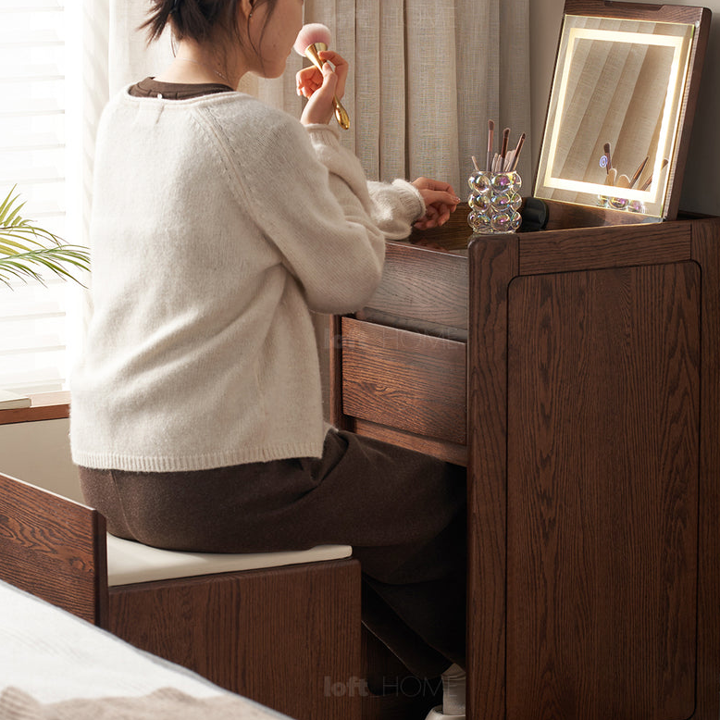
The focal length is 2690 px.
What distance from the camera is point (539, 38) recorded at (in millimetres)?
5423

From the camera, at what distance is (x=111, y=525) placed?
3.91m

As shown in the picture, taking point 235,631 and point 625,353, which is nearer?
point 235,631

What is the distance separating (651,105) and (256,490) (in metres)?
1.27

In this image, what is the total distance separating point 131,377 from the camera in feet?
12.2

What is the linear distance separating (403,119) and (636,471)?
1.05m

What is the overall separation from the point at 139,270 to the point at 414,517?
2.22ft

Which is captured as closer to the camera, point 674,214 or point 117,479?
point 117,479

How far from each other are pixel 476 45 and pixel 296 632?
186 cm

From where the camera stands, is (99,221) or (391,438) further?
(391,438)

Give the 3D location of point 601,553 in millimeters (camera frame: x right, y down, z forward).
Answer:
(398, 320, 4431)

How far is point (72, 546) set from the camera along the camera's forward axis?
3.52m

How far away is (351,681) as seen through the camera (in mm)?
3838

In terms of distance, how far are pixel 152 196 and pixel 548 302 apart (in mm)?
819

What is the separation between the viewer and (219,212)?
361 centimetres

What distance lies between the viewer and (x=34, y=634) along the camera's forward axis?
95.5 inches

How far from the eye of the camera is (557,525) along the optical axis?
4341 millimetres

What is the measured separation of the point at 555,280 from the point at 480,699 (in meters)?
0.68

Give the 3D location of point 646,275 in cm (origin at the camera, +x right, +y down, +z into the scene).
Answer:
(47, -14, 440)

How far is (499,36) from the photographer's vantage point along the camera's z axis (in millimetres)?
5416

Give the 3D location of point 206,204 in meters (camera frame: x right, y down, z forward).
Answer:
(-0.21, -0.21, 3.60)
